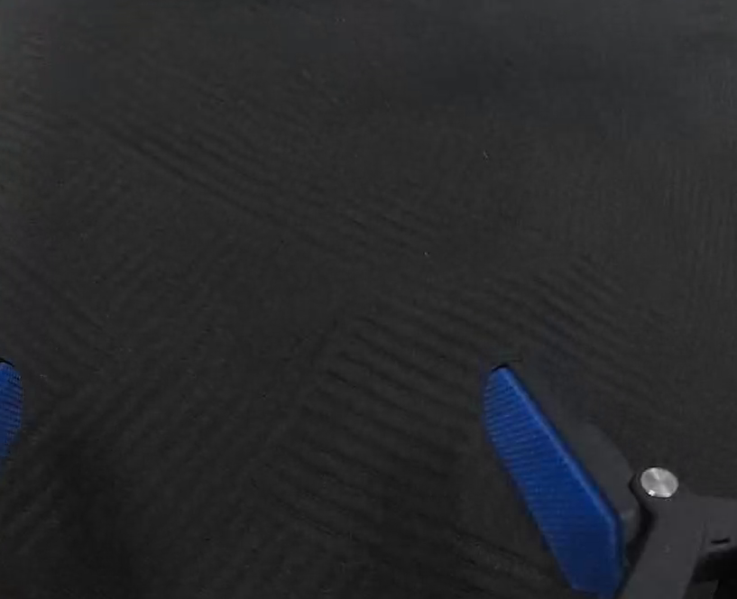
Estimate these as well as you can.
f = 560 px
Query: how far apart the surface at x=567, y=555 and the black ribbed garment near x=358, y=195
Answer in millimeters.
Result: about 123 mm
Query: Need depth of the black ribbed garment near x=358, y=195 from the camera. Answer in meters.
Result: about 0.171 m
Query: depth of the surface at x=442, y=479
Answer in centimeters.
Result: about 13.4 cm
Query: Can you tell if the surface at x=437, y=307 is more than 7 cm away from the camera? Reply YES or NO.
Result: YES
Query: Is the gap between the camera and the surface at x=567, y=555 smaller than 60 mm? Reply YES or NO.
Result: NO
